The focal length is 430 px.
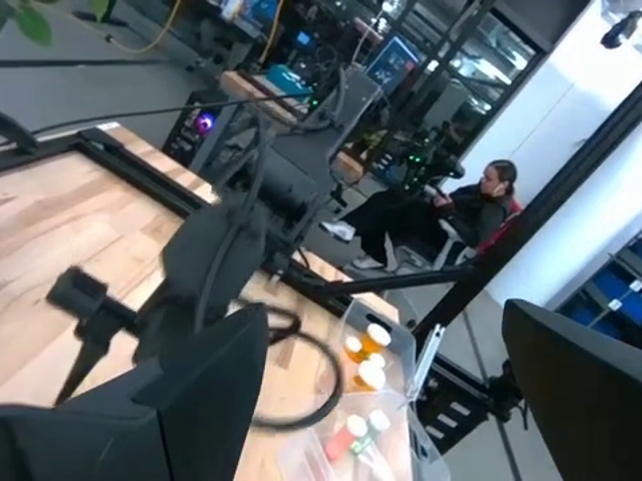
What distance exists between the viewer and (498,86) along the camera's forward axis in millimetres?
4584

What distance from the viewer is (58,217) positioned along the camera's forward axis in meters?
0.626

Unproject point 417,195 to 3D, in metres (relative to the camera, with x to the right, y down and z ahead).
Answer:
(0.594, -0.274, 2.629)

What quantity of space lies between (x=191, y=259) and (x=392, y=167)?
7.752 ft

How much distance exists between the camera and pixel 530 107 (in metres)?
4.507

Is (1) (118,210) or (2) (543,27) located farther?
(2) (543,27)

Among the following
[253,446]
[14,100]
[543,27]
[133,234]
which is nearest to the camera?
[253,446]

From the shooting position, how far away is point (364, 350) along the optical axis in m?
0.736

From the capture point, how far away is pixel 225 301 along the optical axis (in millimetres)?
303

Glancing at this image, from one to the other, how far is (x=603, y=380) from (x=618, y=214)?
4993 millimetres

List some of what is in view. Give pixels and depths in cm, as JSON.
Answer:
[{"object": "seated person", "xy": [480, 201], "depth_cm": 259.2}]

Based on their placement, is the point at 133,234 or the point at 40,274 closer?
the point at 40,274

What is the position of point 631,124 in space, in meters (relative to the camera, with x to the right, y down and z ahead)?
(0.500, -0.186, 0.667)

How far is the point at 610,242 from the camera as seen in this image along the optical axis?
4214mm

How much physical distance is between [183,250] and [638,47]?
541.3 centimetres

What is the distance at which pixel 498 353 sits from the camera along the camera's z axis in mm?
3612

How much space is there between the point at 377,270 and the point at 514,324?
2.844m

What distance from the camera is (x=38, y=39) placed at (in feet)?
1.072
